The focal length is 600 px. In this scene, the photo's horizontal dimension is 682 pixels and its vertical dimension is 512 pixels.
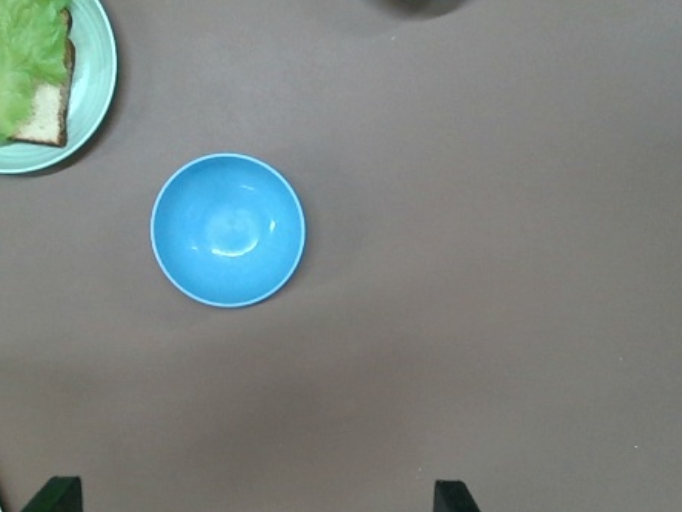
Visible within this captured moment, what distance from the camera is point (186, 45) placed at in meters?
0.547

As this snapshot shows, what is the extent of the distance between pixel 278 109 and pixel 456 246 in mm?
218

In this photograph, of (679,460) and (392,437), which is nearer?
(392,437)

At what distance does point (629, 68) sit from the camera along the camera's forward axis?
597 mm

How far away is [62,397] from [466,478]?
1.377 ft

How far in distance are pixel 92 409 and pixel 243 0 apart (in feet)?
1.376

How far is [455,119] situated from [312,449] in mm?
357

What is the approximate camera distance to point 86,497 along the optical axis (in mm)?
580

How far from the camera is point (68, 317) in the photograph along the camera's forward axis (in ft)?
1.835

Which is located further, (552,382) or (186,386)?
(552,382)

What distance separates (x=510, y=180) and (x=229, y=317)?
306 millimetres

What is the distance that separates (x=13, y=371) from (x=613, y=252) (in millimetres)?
608

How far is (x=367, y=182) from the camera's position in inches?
22.83

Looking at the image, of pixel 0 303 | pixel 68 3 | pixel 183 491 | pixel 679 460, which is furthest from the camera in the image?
pixel 679 460

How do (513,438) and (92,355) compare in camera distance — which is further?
(513,438)

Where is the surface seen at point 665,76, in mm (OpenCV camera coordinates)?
(315, -175, 602)

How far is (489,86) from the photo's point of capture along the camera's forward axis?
0.583m

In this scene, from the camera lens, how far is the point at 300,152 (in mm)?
570

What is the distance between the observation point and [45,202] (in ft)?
1.791

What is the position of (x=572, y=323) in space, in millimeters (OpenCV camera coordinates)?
(233, 69, 619)

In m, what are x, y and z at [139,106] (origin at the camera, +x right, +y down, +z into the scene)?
(-0.190, -0.140, 0.548)

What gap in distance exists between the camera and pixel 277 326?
1.917 feet

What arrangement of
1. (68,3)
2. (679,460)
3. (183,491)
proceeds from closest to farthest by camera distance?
(68,3)
(183,491)
(679,460)
